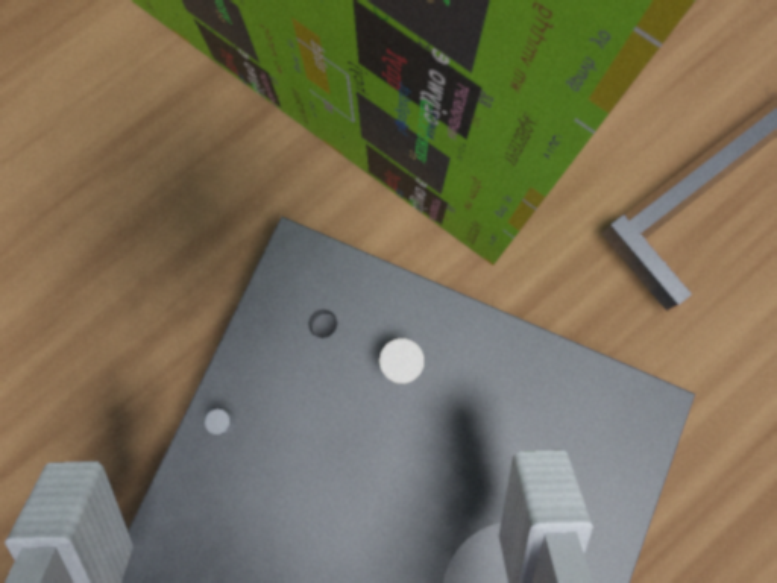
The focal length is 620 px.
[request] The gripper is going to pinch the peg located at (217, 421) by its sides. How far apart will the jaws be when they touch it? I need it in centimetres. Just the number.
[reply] 0.5
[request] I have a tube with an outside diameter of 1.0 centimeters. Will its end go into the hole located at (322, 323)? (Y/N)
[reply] N
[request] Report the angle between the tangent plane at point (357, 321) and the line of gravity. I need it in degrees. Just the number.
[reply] 90
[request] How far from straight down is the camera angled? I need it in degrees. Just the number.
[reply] 10
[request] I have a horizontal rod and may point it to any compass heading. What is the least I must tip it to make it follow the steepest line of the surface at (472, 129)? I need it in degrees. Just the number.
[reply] 90
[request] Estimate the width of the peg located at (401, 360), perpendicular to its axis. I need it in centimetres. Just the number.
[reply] 0.9
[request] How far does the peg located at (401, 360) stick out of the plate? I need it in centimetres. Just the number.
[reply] 0.9
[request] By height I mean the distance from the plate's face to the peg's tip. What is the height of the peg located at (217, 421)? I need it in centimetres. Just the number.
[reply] 0.7
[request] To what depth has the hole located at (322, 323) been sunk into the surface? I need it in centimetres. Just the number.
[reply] 0.8
